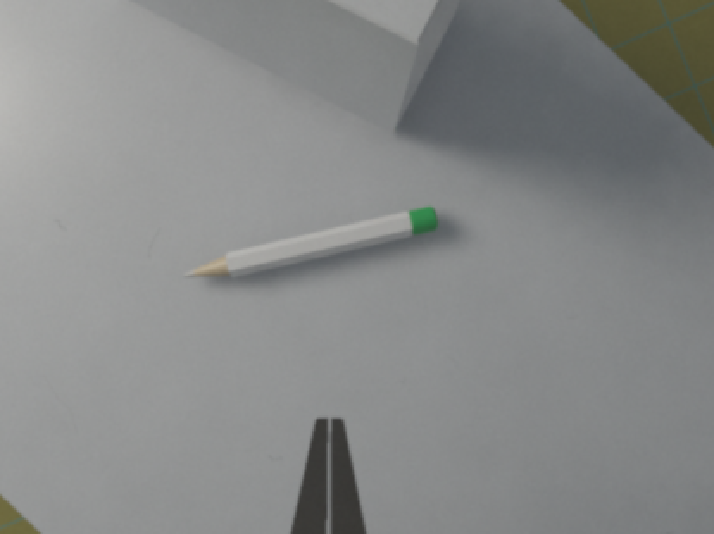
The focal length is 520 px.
lens-to-point at <337, 278> distance: 0.202 m.
depth reading for the point at <107, 23>: 0.203 m.
distance camera to the point at <651, 173>: 0.204 m.
direct distance the pencil seen at <321, 243>–the point at <181, 12>: 0.096 m.
front-most of the point at <230, 161>, the point at <363, 55>: The point at <363, 55>.
distance between the point at <337, 278> and the point at <363, 55>: 0.084 m.
range to the pencil seen at <321, 243>: 0.193 m.
the point at <181, 12> z distance from camera: 0.187 m.
